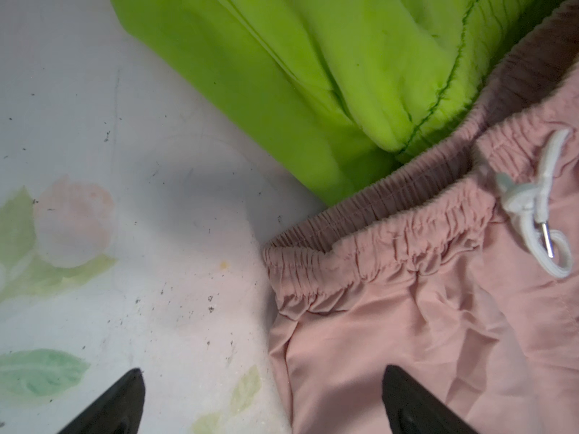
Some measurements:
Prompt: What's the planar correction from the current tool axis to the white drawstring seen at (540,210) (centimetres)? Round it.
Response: right by 13 centimetres, then up by 5 centimetres

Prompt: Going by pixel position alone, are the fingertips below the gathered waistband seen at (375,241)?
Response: yes

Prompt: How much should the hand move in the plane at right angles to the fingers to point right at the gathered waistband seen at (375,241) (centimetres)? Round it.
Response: right by 6 centimetres, then up by 3 centimetres

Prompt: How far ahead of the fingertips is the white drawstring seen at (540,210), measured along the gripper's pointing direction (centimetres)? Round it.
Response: 5 centimetres

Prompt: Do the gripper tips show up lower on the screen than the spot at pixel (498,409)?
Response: no

